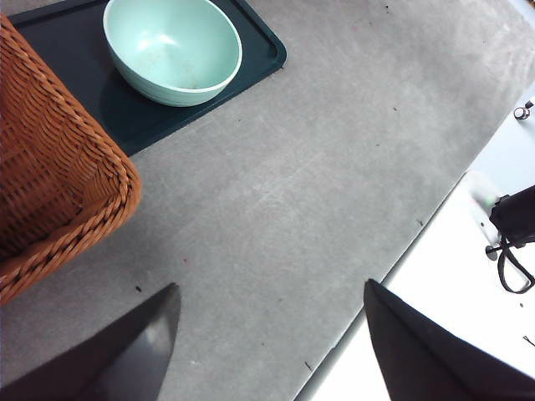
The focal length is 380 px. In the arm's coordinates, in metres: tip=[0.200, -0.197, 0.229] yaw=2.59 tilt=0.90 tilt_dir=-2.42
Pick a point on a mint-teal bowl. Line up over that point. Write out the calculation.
Mint-teal bowl: pixel (171, 50)
Spot straight below the gripper: (185, 358)
Gap right in the image ≈ -0.048 m
Gap up in the image ≈ 0.291 m
Image right, in the arm's axes = (cos(yaw), sin(yaw)) = (cos(2.59), sin(2.59)) = (-0.852, 0.524)
Image up, in the arm's axes = (-sin(yaw), cos(yaw)) = (-0.524, -0.852)
Move = gap right · image right + gap up · image up = -0.048 · (-0.852, 0.524) + 0.291 · (-0.524, -0.852) = (-0.112, -0.273) m
Target = tip + move = (0.200, -0.197) + (-0.112, -0.273) = (0.088, -0.470) m
Length of the move = √((-0.112)² + (-0.273)²) = 0.295 m
Lined up before the move (within 0.02 m)? 0.295 ≥ 0.02, so no
